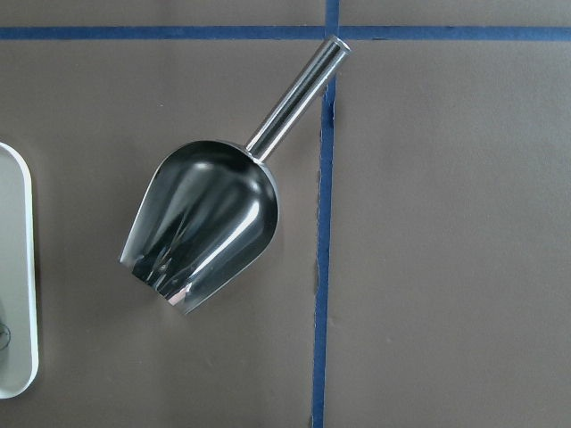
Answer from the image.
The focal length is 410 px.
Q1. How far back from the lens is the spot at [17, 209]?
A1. approx. 343 millimetres

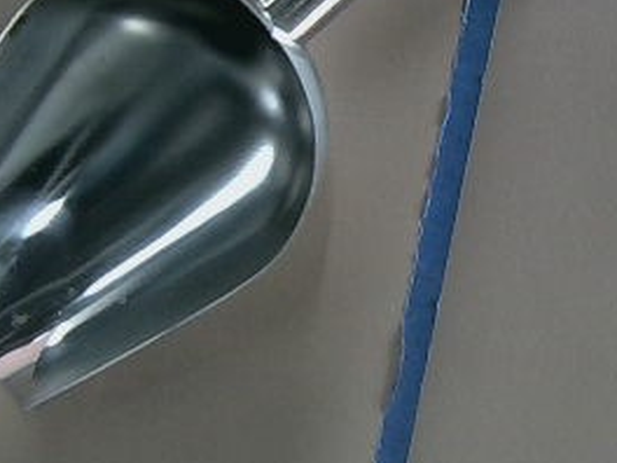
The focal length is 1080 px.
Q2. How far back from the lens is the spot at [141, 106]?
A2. approx. 311 millimetres

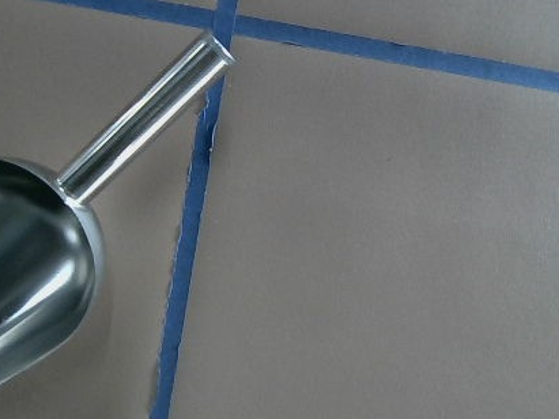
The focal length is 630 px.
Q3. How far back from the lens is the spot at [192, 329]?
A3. approx. 327 millimetres

